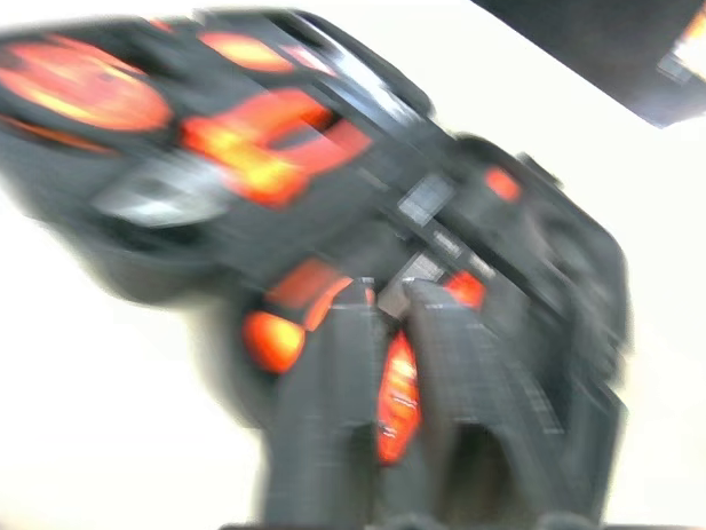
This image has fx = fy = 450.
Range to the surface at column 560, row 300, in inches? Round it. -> 9
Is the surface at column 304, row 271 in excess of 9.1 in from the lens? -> No
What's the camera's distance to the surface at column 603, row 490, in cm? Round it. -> 16
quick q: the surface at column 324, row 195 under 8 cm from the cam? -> No
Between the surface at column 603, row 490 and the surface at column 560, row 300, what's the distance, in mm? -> 96
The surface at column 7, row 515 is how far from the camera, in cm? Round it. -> 10
